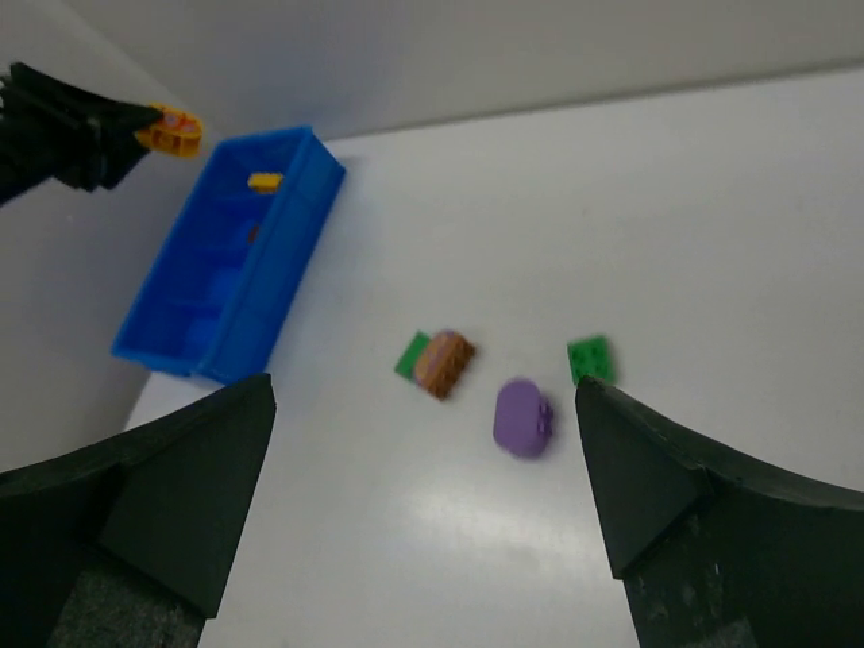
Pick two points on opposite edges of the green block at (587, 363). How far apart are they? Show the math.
Real size: about 3.4 cm
Endpoints: (570, 366), (611, 359)
Size in pixels = sqrt((611 - 570)^2 + (366 - 359)^2) = 42 px
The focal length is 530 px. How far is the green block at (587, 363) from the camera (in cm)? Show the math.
Distance = focal length * real size / size in pixels = 530 * 3.4 / 42 = 42.9 cm
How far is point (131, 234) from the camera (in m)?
0.769
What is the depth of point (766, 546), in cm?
6.1
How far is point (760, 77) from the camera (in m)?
0.508
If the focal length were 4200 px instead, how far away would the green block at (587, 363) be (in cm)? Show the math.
Distance = focal length * real size / size in pixels = 4200 * 3.4 / 42 = 340.0 cm
